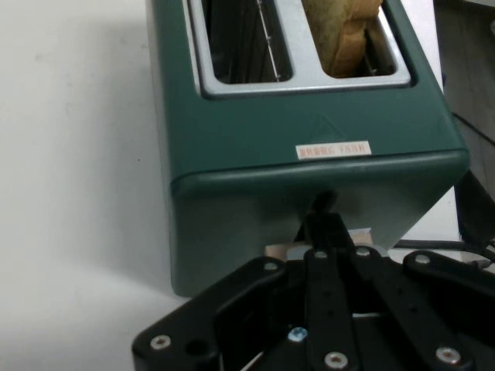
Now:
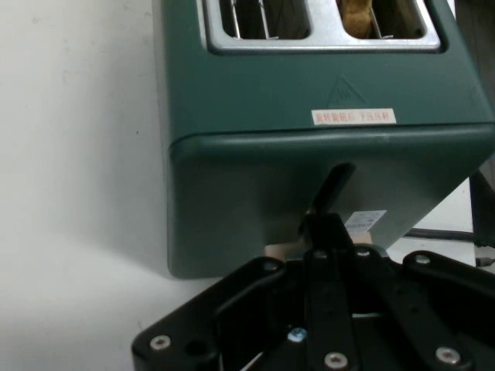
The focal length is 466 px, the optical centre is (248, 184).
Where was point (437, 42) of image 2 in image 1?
[407, 77]
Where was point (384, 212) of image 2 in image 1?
[369, 229]
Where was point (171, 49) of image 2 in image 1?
[169, 95]
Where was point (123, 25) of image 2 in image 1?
[121, 58]
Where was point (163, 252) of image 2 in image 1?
[167, 272]
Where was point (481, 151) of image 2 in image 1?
[450, 175]
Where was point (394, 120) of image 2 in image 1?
[369, 152]
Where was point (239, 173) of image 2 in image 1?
[233, 204]
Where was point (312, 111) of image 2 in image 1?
[296, 147]
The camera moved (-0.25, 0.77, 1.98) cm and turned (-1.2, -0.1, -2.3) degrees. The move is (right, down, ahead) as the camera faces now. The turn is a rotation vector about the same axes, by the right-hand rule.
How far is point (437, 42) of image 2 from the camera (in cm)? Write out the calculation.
Match in image 1: (407, 77)
Lens distortion: small
Corrected for the turn = (407, 77) rotated by (1.2, 0.1, 2.3) degrees = (413, 73)
Shift in y = 73 - 42 = 31 px
Pixels from centre = 73 - 184 = -111 px
Depth = (focal length * move down - pixels from centre * move ahead) / shift = (466 * 0.77 - (-111) * 1.98) / 31 = (358.82 - (-219.78)) / 31 = 578.6 / 31 = 18.7 cm
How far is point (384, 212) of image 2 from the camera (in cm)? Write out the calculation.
Match in image 1: (369, 229)
Lens distortion: small
Corrected for the turn = (369, 229) rotated by (1.2, 0.1, 2.3) degrees = (368, 224)
Shift in x = 368 - 384 = -16 px
Pixels from centre = 368 - 248 = 120 px
Depth = (focal length * move right - pixels from centre * move ahead) / shift = (466 * (-0.25) - 120 * 1.98) / (-16) = (-116.5 - 237.6) / (-16) = -354.1 / (-16) = 22.1 cm
